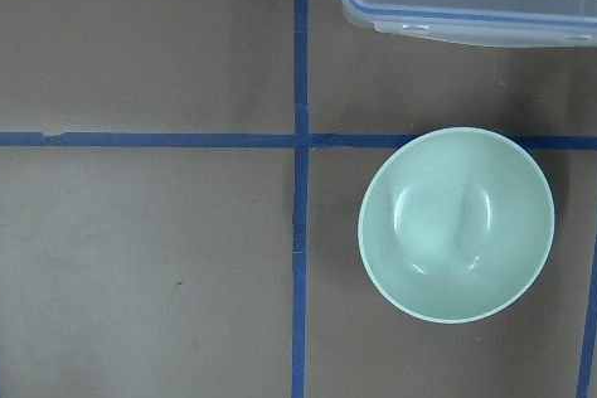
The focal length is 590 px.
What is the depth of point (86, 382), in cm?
47.0
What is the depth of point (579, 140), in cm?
44.4
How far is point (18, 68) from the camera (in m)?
0.419
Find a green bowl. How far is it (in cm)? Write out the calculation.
Location: (457, 208)
Edges: (455, 127), (455, 323)
Span in pixels = 323 - 127 = 196 px
Actual span: about 13.6 cm
Depth = focal length * actual span / span in pixels = 590 * 13.6 / 196 = 40.9 cm
